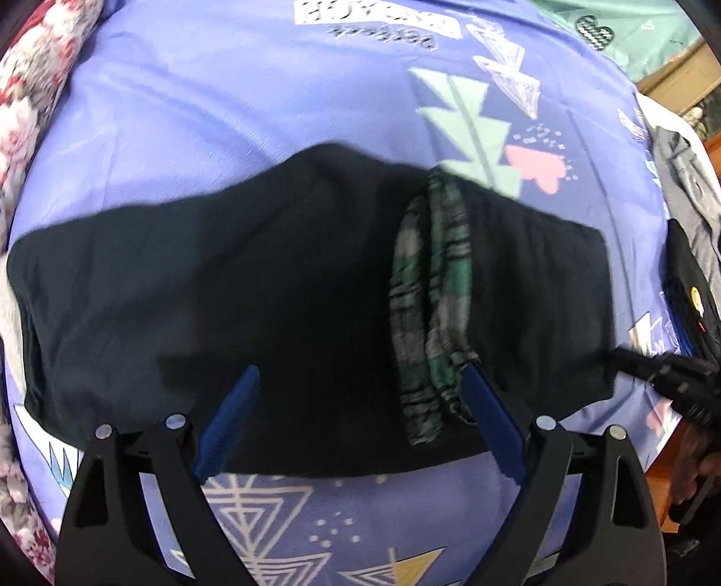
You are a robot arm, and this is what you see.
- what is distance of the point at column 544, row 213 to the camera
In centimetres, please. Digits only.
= 16.2
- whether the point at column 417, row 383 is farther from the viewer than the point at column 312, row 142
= Nope
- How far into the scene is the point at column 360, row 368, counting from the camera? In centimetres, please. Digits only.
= 13.7
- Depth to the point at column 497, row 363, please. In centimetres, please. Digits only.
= 14.3
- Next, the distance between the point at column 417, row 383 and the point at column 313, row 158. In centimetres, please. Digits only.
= 12.6
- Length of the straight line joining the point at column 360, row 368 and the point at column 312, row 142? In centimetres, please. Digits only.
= 14.0
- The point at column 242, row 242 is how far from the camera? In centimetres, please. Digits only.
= 12.8
